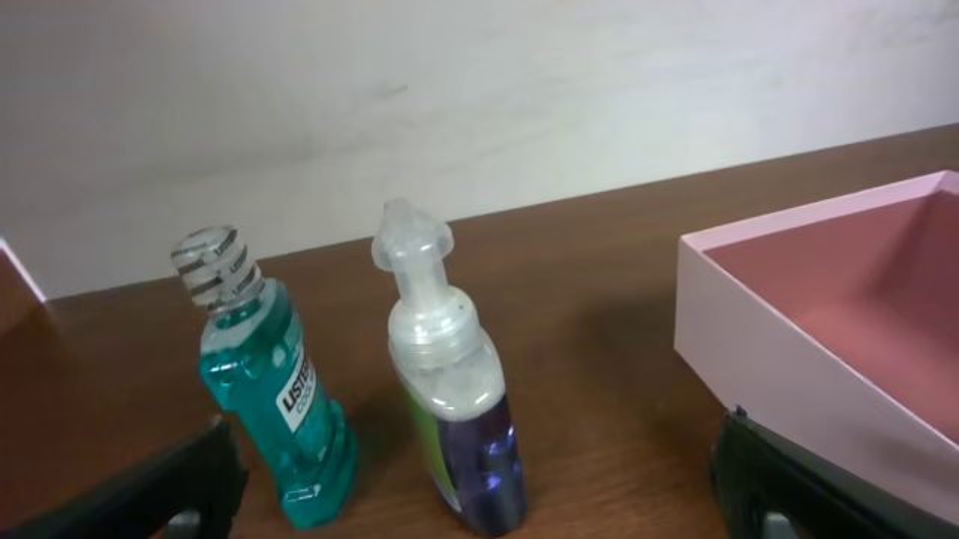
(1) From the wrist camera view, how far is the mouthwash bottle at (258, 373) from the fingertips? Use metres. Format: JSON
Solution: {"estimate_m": 0.172}
